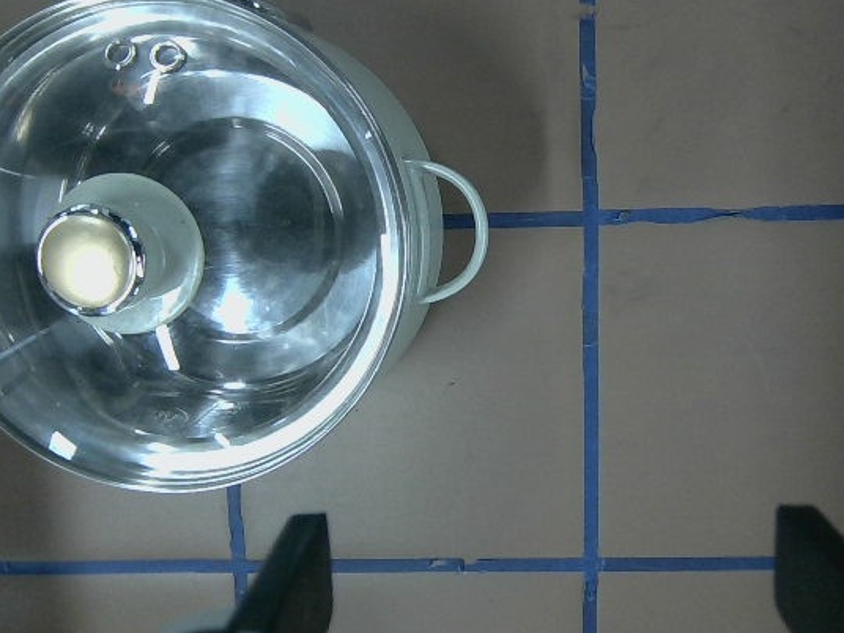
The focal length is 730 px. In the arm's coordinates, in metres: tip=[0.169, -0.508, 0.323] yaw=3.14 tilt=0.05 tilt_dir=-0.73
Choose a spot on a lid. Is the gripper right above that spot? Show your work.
Lid: at (285, 355)
Spot straight below the gripper: (533, 322)
Offset right in the picture: about -0.137 m
Offset up in the picture: about -0.004 m
Picture right, in the arm's axes = (cos(yaw), sin(yaw)) = (cos(3.14), sin(3.14)) = (-1.000, 0.002)
Picture up, in the arm's axes = (-sin(yaw), cos(yaw)) = (-0.002, -1.000)
Move = offset right * picture right + offset up * picture up = -0.137 * (-1.000, 0.002) + (-0.004) * (-0.002, -1.000) = (0.137, 0.004) m
New position = tip + move = (0.169, -0.508) + (0.137, 0.004) = (0.306, -0.504) m
Length of the move = sqrt(0.137^2 + 0.004^2) = 0.137 m
Lined up (within 0.02 m)? 0.137 >= 0.02, so no
